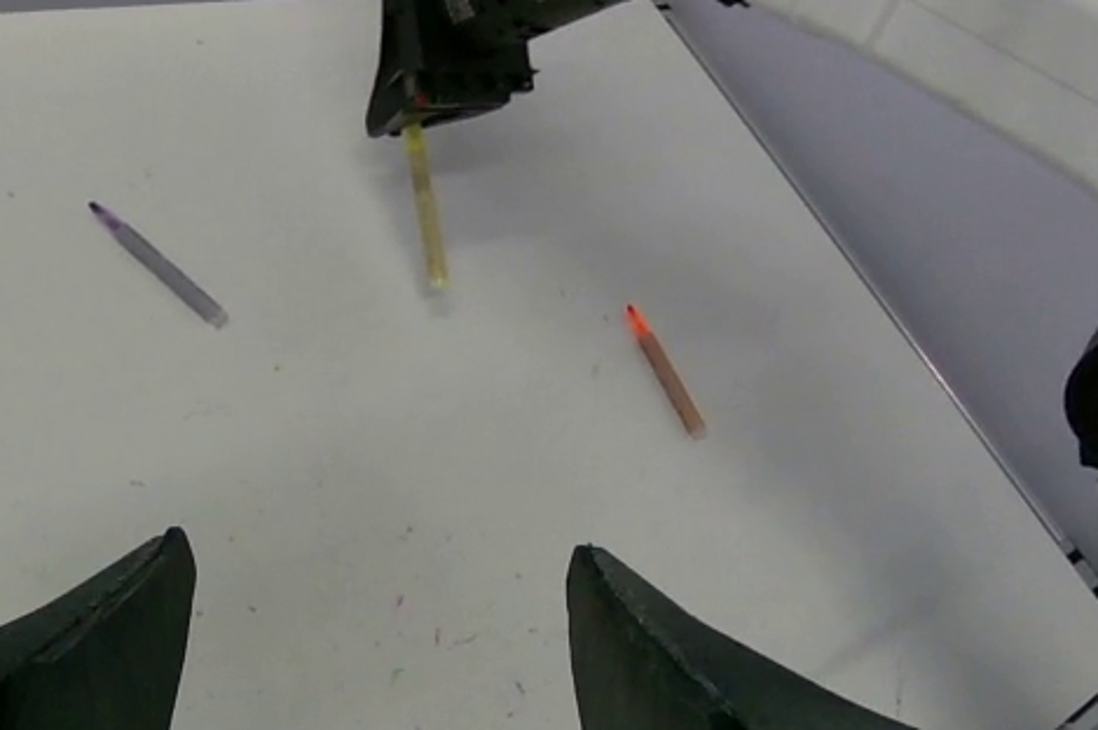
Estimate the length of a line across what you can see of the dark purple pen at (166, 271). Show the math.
Actual span ≈ 10.9 cm
Edges: (89, 202), (225, 324)
Span in the image = √((225 − 89)² + (324 − 202)²) = 183 px
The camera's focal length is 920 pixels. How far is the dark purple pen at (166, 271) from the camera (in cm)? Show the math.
Distance = focal length × actual span ÷ span in the image = 920 × 10.9 ÷ 183 = 54.8 cm
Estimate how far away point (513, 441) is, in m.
0.560
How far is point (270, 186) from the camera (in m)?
0.589
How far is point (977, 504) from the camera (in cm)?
67.3
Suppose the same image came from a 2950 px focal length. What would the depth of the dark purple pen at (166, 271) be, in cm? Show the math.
Distance = focal length × actual span ÷ span in the image = 2950 × 10.9 ÷ 183 = 175.7 cm
